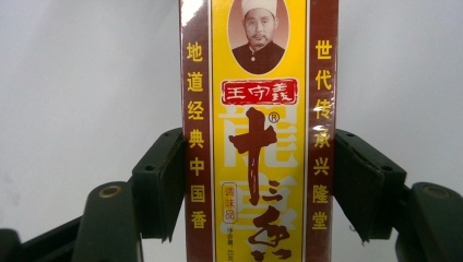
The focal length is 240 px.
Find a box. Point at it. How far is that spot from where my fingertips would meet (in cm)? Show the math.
Where the fingertips would meet: pixel (251, 146), depth: about 11.4 cm
Box: pixel (259, 44), depth: about 8.0 cm
Forward = object depth - fingertip depth = 8.0 - 11.4 = -3.4 cm
Right of the fingertips: about 0.0 cm
Down from the fingertips: about -3.7 cm
Straight-line distance = sqrt(forward^2 + right^2 + down^2) = sqrt((-3.4)^2 + 0.0^2 + (-3.7)^2) = 5.0 cm
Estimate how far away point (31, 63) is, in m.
0.23
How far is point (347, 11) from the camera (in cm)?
17.0
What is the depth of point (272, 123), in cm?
8.2
